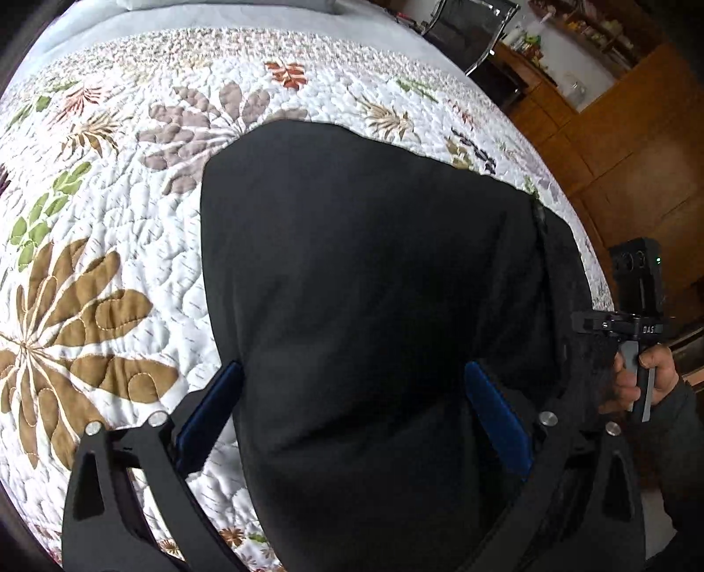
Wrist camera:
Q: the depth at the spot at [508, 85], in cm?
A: 98.8cm.
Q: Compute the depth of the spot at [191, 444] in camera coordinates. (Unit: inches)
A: 2.4in.
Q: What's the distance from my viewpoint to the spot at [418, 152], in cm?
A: 26.3cm.
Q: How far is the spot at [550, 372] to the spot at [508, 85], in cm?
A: 165.2cm.
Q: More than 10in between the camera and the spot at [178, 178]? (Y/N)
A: N.
